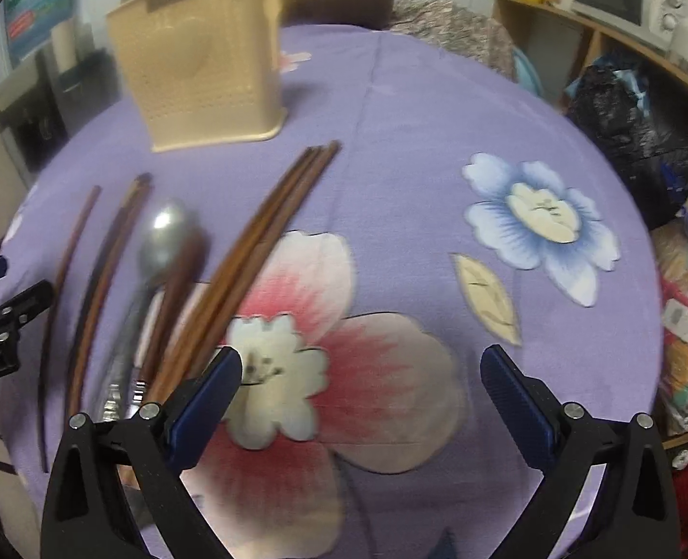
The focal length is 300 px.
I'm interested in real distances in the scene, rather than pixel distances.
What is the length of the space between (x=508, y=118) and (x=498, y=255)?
21.1 cm

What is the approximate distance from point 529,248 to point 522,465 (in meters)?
0.129

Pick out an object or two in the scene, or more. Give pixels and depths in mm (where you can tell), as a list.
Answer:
- single brown chopstick [57, 285]
- cream perforated utensil holder [205, 78]: 171 mm

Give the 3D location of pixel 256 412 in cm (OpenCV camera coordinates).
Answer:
(-3.8, 5.8, 11.6)

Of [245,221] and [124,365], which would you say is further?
[245,221]

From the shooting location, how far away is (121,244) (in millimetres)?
163

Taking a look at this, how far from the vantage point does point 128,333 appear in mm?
132

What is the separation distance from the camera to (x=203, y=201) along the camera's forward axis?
0.186 meters

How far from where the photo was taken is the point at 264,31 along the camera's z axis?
150 mm

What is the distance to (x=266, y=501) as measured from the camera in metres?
0.094

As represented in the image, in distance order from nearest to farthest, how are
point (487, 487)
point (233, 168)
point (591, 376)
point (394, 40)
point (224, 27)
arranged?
point (487, 487) < point (591, 376) < point (224, 27) < point (233, 168) < point (394, 40)

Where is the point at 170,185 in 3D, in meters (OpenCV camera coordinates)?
(-0.138, -0.071, 0.197)

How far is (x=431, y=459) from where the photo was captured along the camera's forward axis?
104mm

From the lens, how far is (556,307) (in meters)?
0.139

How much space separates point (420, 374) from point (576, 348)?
0.309ft

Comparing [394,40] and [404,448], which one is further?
[394,40]

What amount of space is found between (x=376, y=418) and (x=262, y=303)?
0.252 ft

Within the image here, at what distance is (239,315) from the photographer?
141mm
